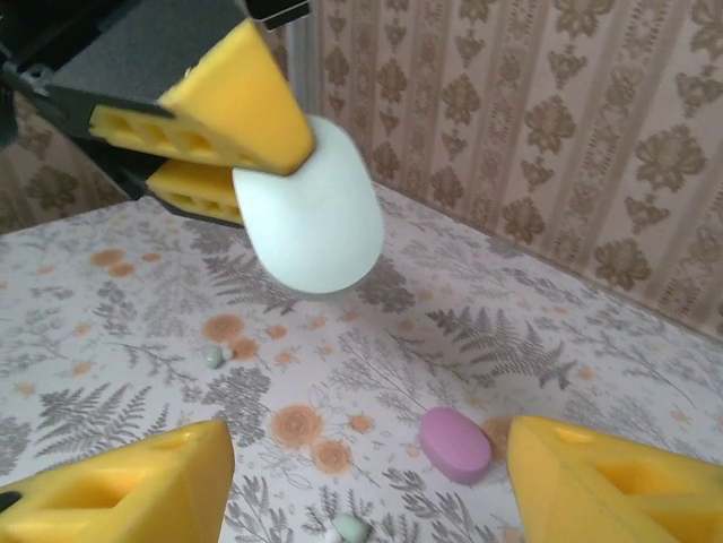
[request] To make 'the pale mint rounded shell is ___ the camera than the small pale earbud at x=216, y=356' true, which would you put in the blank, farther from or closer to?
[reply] closer to
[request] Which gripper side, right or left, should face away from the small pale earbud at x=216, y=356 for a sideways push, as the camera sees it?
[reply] right
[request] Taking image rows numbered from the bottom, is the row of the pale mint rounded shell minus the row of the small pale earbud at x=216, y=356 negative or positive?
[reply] positive
